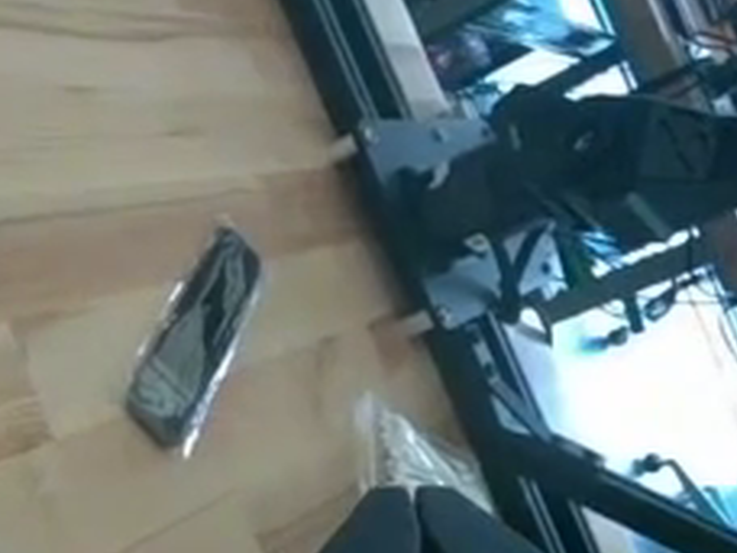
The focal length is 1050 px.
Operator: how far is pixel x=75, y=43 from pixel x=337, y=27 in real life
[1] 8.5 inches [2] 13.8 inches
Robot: 1
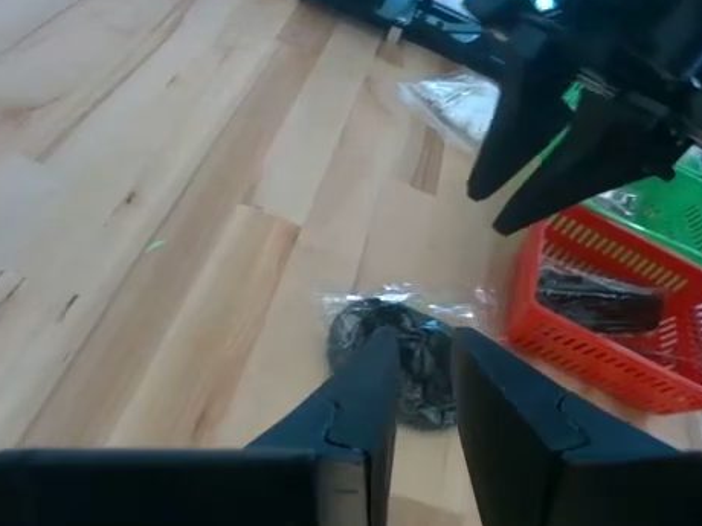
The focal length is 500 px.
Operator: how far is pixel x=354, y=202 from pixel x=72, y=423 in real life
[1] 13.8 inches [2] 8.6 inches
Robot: 2
